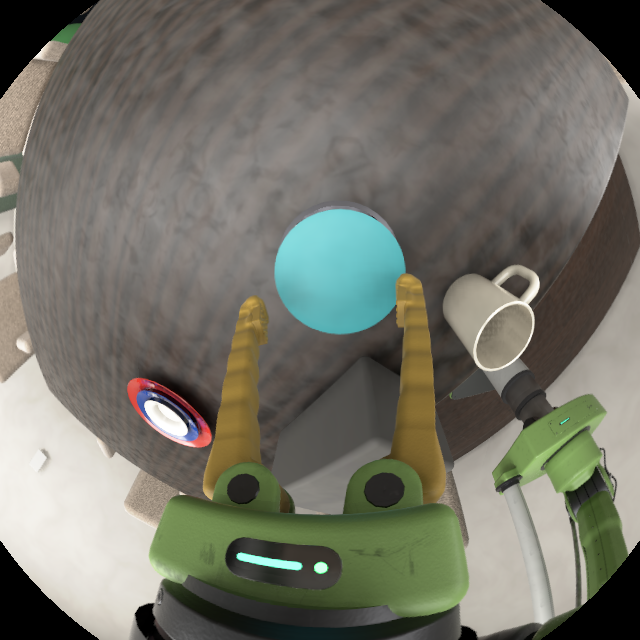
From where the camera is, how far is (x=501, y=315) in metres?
0.21

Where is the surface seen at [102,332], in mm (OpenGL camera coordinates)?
(-411, -24, -307)

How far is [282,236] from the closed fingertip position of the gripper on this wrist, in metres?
0.10

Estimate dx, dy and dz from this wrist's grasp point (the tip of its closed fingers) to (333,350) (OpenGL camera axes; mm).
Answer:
(9, -53, -113)

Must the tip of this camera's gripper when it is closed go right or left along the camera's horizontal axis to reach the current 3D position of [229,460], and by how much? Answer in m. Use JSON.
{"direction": "left", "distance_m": 0.034}

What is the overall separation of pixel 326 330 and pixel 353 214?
4.10 inches

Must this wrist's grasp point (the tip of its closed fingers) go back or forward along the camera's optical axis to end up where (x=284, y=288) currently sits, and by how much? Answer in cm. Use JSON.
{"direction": "forward", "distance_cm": 2.2}

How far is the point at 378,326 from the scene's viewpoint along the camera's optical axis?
0.27 metres

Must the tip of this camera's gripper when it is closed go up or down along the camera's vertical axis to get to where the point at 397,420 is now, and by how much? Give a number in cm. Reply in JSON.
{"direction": "down", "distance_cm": 4.6}

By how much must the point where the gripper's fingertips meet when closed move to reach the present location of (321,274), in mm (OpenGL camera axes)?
(-6, 21, -14)

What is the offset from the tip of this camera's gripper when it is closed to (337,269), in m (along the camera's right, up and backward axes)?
(0.007, 0.025, -0.011)

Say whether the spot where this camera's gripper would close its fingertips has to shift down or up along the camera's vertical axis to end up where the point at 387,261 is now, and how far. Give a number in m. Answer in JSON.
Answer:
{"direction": "up", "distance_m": 0.031}

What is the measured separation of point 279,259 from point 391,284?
0.09 m

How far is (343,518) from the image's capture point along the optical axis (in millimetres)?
29

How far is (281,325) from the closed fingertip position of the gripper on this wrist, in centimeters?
11.6

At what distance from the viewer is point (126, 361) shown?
33.3 centimetres

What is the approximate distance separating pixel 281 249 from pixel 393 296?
101 millimetres

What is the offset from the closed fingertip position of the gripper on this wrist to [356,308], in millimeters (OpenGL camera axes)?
(24, -6, -26)

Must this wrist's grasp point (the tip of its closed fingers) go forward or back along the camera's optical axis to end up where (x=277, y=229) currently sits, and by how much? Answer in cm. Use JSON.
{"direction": "forward", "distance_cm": 4.8}

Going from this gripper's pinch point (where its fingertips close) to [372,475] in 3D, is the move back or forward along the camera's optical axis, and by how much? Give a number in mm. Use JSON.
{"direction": "back", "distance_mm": 126}
